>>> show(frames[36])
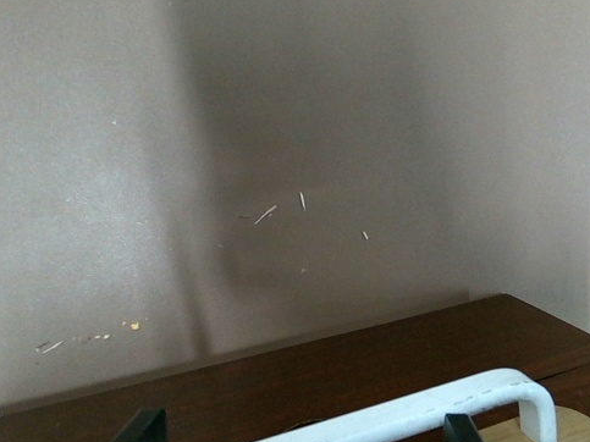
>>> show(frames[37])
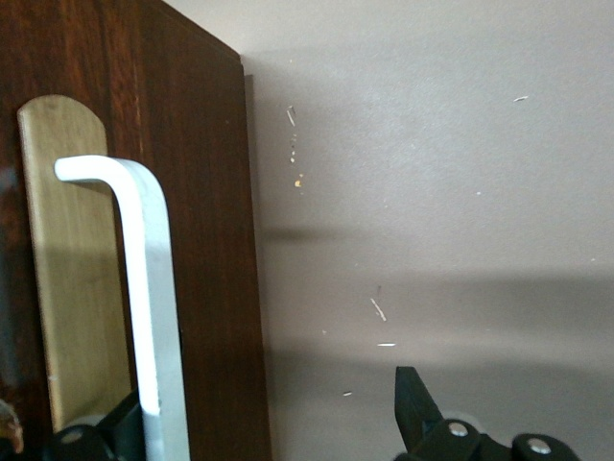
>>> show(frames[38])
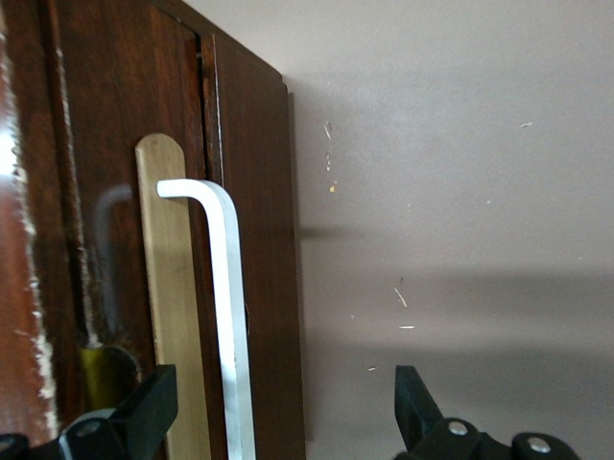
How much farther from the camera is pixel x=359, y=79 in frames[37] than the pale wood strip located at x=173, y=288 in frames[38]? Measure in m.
0.07 metres
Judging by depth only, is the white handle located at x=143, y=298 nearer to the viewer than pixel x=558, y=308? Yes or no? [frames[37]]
yes
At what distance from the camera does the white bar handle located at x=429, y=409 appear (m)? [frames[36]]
approximately 0.15 metres
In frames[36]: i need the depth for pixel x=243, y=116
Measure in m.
approximately 0.28 metres
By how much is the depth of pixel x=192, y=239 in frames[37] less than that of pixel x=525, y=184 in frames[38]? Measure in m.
0.06 metres
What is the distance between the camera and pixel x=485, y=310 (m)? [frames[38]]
approximately 0.27 metres
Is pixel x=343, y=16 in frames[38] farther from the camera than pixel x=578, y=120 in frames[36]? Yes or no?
no
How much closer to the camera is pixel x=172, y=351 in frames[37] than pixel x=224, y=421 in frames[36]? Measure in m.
0.11 metres
